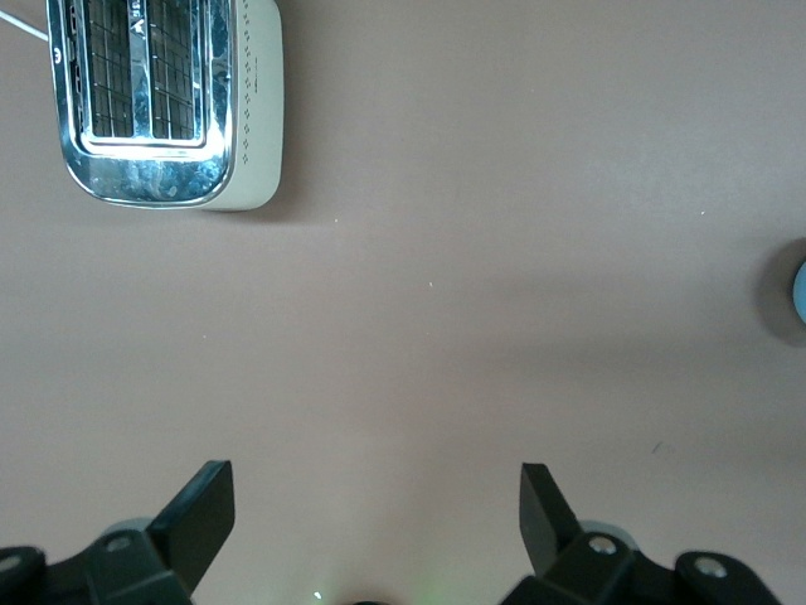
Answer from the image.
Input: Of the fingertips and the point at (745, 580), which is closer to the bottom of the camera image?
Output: The point at (745, 580)
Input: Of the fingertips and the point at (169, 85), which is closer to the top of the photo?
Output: The point at (169, 85)
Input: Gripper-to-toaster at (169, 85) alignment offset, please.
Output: Left 19.7cm and up 23.3cm
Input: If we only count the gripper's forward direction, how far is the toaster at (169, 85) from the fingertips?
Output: 27.8cm
